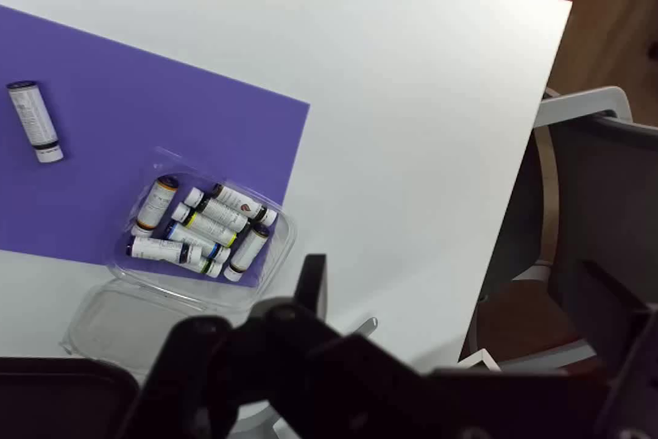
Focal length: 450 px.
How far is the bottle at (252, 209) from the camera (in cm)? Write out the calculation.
Real size ~ 8.0 cm
Edge pixels: (214, 187), (273, 221)
Size in pixels = sqrt((273 - 214)**2 + (221 - 187)**2) = 68 px
Depth = focal length * real size / size in pixels = 450 * 8.0 / 68 = 52.9 cm
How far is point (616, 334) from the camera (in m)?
0.130
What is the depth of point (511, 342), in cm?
186.4
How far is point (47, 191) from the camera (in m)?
0.490
